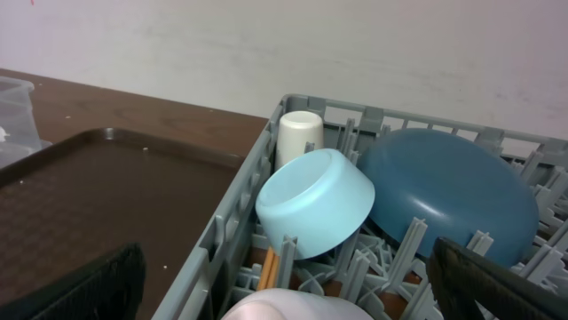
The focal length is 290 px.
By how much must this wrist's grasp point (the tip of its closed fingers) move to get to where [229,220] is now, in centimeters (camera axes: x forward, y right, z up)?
(14.5, -4.3, -1.6)

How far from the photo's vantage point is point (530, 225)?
27.5cm

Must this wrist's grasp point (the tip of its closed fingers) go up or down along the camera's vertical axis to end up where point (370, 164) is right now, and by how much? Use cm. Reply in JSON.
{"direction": "up", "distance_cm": 2.9}

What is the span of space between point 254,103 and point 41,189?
0.396 meters

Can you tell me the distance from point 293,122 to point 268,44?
269 millimetres

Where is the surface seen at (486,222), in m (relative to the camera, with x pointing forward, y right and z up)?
(0.260, 0.187, -0.058)

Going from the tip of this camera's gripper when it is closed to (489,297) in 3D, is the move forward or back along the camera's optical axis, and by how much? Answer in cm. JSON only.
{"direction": "back", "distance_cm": 2.6}

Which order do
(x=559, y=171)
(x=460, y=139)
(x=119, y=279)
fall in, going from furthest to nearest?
(x=559, y=171), (x=460, y=139), (x=119, y=279)

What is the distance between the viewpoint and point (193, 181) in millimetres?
406

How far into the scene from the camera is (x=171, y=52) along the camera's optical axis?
615mm

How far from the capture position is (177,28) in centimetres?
58.7

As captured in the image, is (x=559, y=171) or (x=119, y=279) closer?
(x=119, y=279)

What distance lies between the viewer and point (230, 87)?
0.623 metres

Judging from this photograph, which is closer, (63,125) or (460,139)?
(460,139)

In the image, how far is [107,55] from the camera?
0.653 m

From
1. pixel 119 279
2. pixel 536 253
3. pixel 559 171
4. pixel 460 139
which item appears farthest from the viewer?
pixel 559 171

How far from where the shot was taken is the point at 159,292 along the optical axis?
256 millimetres

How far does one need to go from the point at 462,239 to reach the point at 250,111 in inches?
18.87

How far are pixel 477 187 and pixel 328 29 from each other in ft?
1.222

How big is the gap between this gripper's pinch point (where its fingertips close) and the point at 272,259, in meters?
0.181

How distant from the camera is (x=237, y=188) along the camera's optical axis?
24.3 cm

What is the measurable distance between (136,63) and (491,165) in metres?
0.688

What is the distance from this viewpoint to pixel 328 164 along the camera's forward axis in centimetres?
25.7

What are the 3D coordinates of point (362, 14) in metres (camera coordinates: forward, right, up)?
(0.504, 0.143, 0.253)

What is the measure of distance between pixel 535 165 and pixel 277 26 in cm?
49.1

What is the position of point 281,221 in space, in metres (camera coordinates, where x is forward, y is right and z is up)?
(0.241, 0.000, -0.053)

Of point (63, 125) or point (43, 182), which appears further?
point (63, 125)
